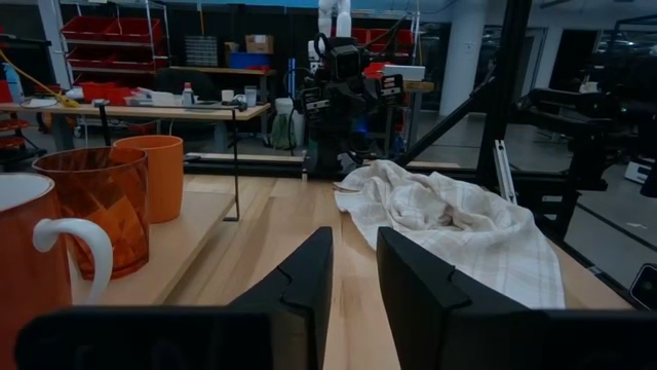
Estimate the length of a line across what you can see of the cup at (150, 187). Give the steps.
Physical size ≈ 11.8 cm
Edge pixels: (148, 136), (153, 222)
Size in pixels = sqrt((153 - 148)^2 + (222 - 136)^2) = 86 px
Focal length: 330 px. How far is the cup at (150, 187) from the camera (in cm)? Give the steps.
Depth = focal length * physical size / size in pixels = 330 * 11.8 / 86 = 45.3 cm
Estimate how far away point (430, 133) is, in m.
0.75
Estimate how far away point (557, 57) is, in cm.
495.3
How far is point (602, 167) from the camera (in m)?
0.76
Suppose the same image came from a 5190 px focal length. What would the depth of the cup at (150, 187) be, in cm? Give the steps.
Depth = focal length * physical size / size in pixels = 5190 * 11.8 / 86 = 712.1 cm
